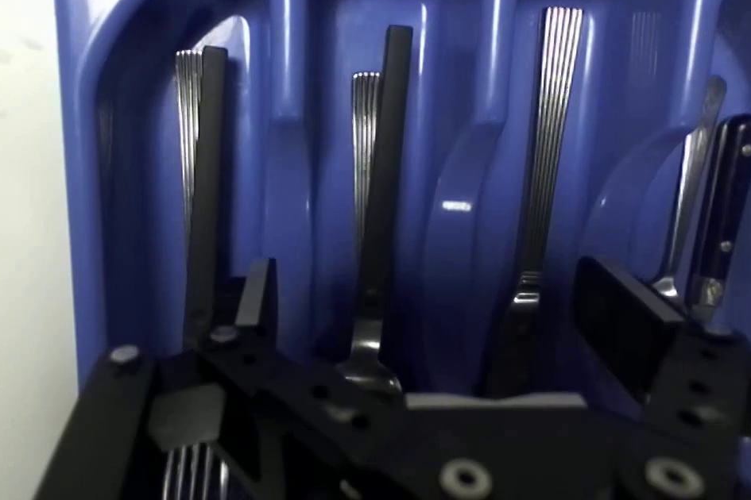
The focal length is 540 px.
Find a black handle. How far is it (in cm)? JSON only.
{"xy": [737, 136], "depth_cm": 21.8}
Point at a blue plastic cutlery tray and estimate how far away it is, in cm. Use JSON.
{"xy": [706, 1], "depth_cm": 17.8}
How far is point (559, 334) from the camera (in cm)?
23.6
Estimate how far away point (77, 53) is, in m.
0.170
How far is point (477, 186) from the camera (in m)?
0.213
